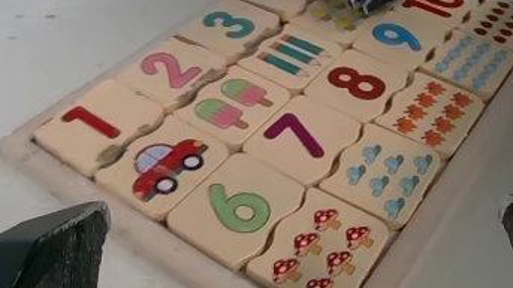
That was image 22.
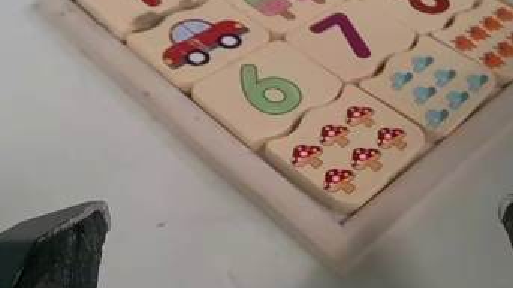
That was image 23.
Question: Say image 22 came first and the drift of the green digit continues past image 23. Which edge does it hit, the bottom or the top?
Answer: the top

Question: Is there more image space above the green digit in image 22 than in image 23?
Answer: yes

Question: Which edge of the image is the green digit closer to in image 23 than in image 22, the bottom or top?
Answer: top

